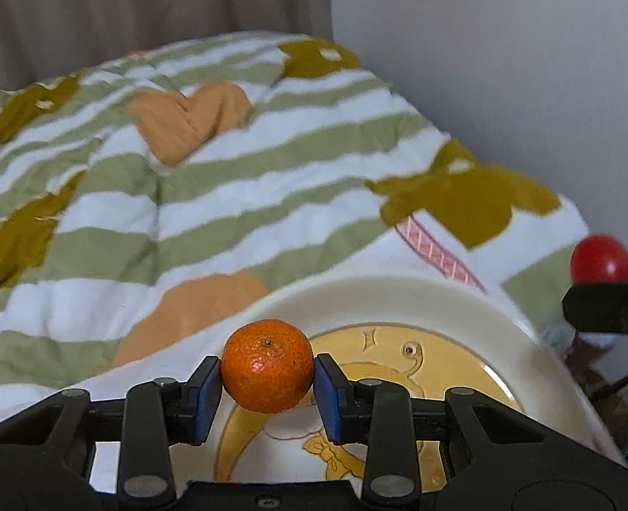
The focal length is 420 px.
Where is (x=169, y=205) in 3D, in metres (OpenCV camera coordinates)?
(-0.208, -0.073, 0.578)

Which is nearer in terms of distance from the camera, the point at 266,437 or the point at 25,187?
the point at 266,437

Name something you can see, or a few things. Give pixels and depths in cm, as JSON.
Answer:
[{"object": "mandarin", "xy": [267, 365], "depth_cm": 13.4}]

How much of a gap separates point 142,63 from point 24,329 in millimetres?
751

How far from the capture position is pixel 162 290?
467 mm

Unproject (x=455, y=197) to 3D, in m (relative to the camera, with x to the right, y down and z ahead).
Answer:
(0.161, -0.065, 0.454)

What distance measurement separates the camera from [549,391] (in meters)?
0.186

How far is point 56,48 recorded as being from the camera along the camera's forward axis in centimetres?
91.2

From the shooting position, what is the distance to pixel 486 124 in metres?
0.785

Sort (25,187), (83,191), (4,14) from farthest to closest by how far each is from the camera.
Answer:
1. (4,14)
2. (25,187)
3. (83,191)

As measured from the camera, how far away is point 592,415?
0.626ft

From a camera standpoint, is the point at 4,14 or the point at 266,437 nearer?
the point at 266,437

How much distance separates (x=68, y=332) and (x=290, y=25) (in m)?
1.169

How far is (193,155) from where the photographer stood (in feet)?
2.118

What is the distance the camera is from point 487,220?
16.88 inches

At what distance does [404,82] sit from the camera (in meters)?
0.958

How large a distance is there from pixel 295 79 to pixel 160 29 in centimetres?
55.6

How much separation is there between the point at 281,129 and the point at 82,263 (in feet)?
1.289
